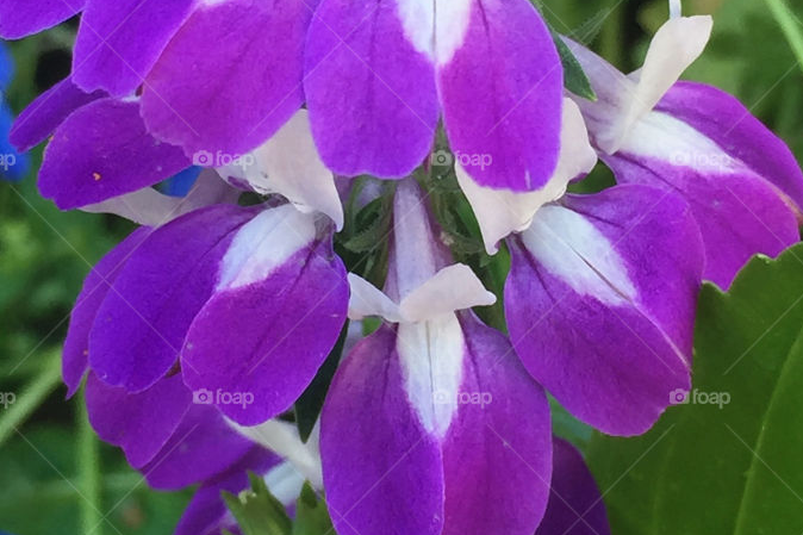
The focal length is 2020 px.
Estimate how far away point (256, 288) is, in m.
0.092
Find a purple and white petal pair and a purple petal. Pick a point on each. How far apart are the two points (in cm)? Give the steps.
Purple and white petal pair: at (431, 415), depth ≈ 9.2 cm
Purple petal: at (608, 303), depth ≈ 9.3 cm
Offset in the image plane ≈ 1.0 cm
Depth offset = 9.3 − 9.2 = 0.1 cm
Distance = √(offset in the image plane² + depth offset²) = √(1.0² + 0.1²) = 1.0 cm
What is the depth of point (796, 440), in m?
0.100
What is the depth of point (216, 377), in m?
0.090
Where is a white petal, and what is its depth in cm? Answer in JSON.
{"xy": [527, 205], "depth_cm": 9.2}
